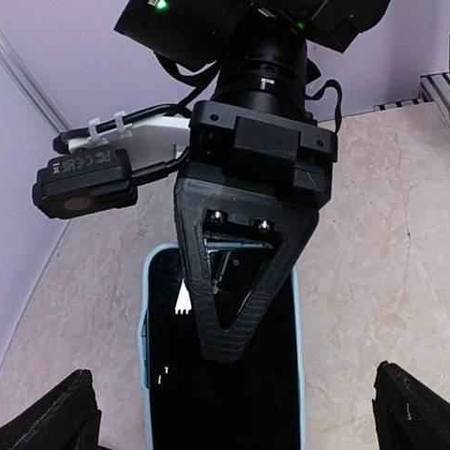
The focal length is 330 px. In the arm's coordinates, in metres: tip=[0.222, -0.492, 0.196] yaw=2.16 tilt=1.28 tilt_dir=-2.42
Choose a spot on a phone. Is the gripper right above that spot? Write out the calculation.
Phone: pixel (245, 403)
Spot straight below the gripper: (291, 422)
Offset right in the image ~ -0.018 m
Offset up in the image ~ 0.009 m
Image right, in the arm's axes = (cos(yaw), sin(yaw)) = (cos(2.16), sin(2.16)) = (-0.556, 0.831)
Image up, in the arm's axes = (-sin(yaw), cos(yaw)) = (-0.831, -0.556)
Move = offset right * image right + offset up * image up = -0.018 * (-0.556, 0.831) + 0.009 * (-0.831, -0.556) = (0.003, -0.020) m
Goal = tip + move = (0.222, -0.492) + (0.003, -0.020) = (0.225, -0.512) m
Distance to move = sqrt(0.003**2 + (-0.020)**2) = 0.02022 m
Lined up (within 0.02 m)? 0.02022 >= 0.02, so no
